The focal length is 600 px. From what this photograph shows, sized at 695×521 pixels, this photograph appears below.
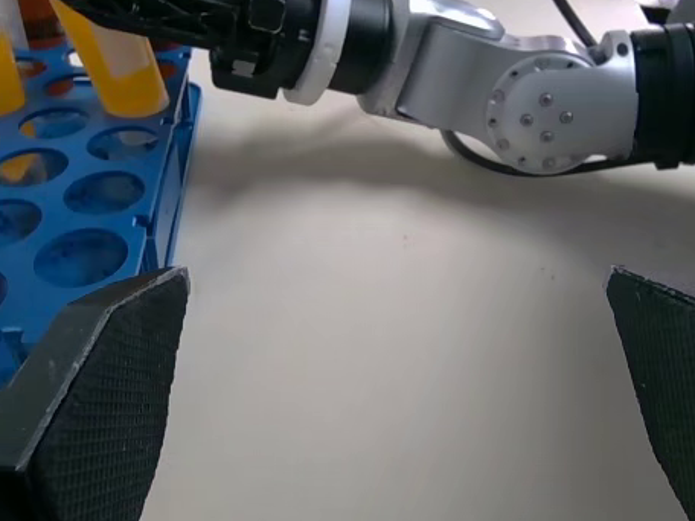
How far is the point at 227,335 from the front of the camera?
0.221 metres

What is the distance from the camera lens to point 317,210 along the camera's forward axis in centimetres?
28.1

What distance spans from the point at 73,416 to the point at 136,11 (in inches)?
7.79

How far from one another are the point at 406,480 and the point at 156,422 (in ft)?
0.377

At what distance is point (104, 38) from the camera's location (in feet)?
0.765

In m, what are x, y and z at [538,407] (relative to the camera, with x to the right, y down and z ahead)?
(0.064, 0.049, 0.205)

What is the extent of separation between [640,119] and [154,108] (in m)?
0.212

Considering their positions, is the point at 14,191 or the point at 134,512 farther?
the point at 14,191

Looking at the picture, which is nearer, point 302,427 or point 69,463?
point 69,463

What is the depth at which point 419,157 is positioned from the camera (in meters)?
0.321

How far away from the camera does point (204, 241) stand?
0.262 metres

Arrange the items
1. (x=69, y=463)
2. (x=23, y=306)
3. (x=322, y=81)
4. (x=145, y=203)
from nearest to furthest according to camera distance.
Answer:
(x=69, y=463)
(x=23, y=306)
(x=145, y=203)
(x=322, y=81)

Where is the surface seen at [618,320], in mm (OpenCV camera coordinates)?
(44, 10, 98)

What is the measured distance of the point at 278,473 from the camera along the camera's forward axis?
7.15 inches

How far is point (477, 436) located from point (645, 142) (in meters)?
0.158

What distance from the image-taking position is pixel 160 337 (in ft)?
0.288

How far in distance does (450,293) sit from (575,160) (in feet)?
0.306

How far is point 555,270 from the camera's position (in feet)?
0.849

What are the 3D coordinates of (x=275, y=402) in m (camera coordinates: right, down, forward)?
(-0.024, 0.047, 0.200)

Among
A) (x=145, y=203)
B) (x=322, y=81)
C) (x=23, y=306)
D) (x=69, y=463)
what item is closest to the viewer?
(x=69, y=463)

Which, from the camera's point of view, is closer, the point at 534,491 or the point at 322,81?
the point at 534,491

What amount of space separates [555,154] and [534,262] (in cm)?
5.3

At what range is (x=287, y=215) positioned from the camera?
27.7cm
